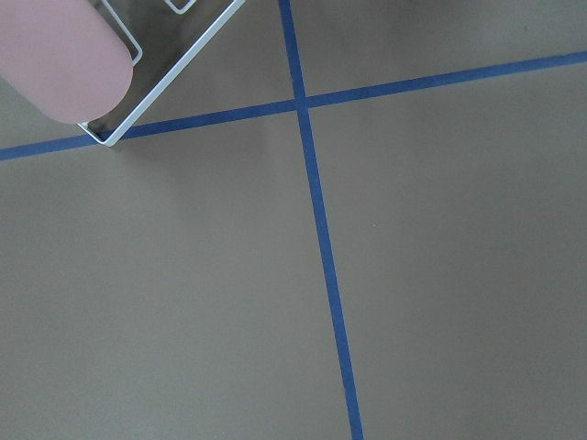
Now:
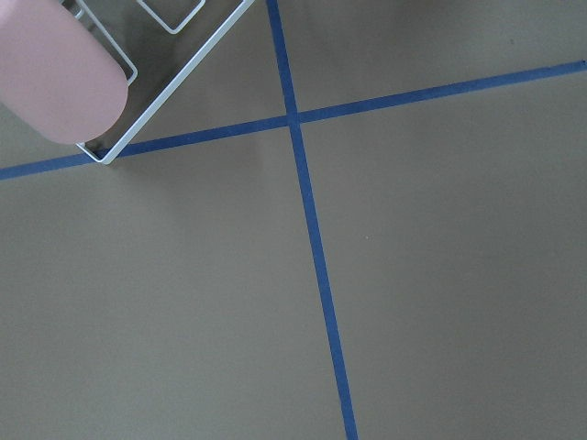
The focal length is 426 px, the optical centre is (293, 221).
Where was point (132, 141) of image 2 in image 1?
[136, 123]
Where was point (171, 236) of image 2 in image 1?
[174, 221]
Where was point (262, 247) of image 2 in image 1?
[267, 234]
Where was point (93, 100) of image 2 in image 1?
[97, 77]
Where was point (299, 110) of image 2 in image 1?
[307, 94]
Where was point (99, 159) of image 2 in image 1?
[102, 140]
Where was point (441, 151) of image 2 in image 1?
[451, 139]
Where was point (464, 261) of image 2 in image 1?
[472, 252]
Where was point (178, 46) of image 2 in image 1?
[184, 26]
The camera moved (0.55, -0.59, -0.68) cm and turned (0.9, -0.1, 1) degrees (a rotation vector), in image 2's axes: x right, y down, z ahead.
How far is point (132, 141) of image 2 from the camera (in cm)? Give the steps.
Match in image 1: (136, 123)
Lens distortion: small
With the camera's turn undone = (136, 123) rotated by (-0.9, 0.1, -1) degrees = (136, 133)
Shift in y = 133 - 141 = -8 px, too small to triangulate
Depth ~ 37.9 cm
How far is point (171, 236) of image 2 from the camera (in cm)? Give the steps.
Match in image 1: (174, 221)
Lens distortion: small
With the camera's turn undone = (174, 221) rotated by (-0.9, 0.1, -1) degrees = (175, 230)
Shift in y = 230 - 236 = -6 px, too small to triangulate
Depth ~ 37.9 cm
